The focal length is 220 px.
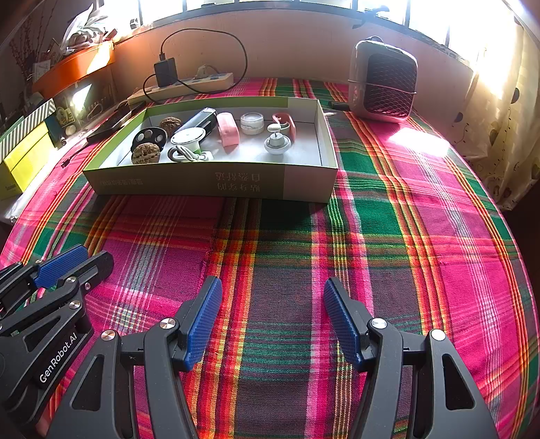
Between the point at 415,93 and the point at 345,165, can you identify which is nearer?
the point at 345,165

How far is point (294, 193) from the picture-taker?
0.161 metres

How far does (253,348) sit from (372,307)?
2.94 inches

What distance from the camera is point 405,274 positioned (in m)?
0.125

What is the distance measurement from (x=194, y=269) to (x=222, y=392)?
0.078 m

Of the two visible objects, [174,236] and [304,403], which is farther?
[174,236]

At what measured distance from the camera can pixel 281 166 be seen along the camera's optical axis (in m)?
0.141

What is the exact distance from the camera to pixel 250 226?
152 mm

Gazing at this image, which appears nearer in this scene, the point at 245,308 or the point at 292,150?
the point at 245,308

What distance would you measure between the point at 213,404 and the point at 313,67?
1.979 ft

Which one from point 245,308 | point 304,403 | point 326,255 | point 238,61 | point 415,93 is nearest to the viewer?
point 304,403

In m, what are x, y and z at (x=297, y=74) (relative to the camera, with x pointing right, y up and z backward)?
(0.068, 0.365, -0.447)

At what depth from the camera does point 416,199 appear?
0.173 m

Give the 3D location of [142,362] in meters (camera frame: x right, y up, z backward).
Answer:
(-0.048, -0.053, -0.056)

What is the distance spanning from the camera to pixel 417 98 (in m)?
0.423

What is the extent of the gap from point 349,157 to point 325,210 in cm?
8.7

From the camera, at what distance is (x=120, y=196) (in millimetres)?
176

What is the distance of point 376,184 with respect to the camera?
181mm

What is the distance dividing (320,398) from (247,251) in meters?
0.101

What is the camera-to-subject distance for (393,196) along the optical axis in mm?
174

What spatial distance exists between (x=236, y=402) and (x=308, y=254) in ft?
0.332

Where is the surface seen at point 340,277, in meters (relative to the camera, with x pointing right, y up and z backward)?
(0.045, -0.036, -0.127)

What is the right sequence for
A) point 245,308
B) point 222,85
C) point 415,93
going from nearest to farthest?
point 245,308
point 415,93
point 222,85
